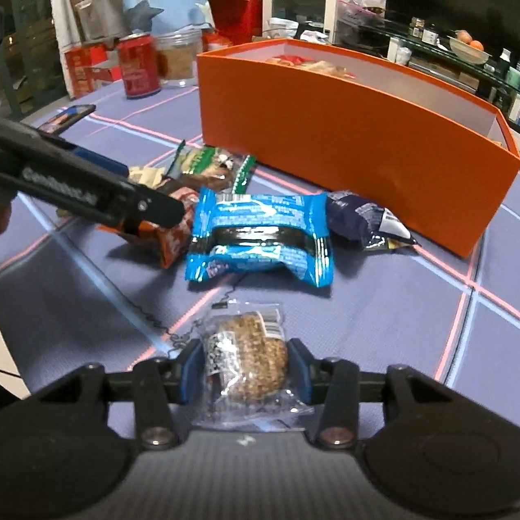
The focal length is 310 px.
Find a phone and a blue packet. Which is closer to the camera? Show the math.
Phone: at (64, 119), depth ≈ 38.8 cm
Blue packet: at (239, 232), depth ≈ 19.0 cm
Comparison: 19.0 < 38.8
Answer: blue packet
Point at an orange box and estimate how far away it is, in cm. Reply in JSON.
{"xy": [394, 135], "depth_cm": 18.5}
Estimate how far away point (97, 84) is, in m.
1.337
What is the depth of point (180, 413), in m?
0.133
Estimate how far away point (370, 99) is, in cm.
17.7
